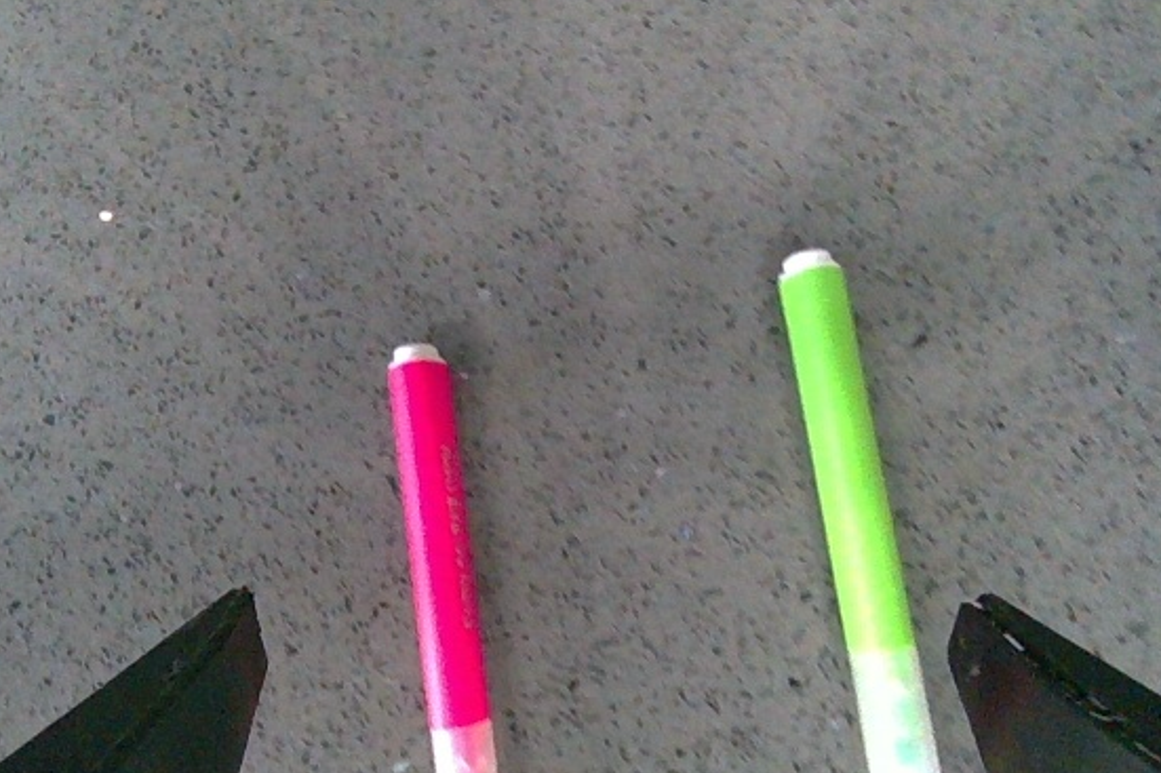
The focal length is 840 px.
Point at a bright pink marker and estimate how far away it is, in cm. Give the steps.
Location: (420, 375)
Opposite edges: (417, 617), (478, 609)
Size in the image = sqrt((478 - 417)^2 + (617 - 609)^2) = 62 px
Real size ≈ 1.5 cm
Distance from the camera = focal length * real size / size in the image = 840 * 1.5 / 62 = 20.3 cm
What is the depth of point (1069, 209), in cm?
20.6
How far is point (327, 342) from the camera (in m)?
0.23
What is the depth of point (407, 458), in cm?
21.3
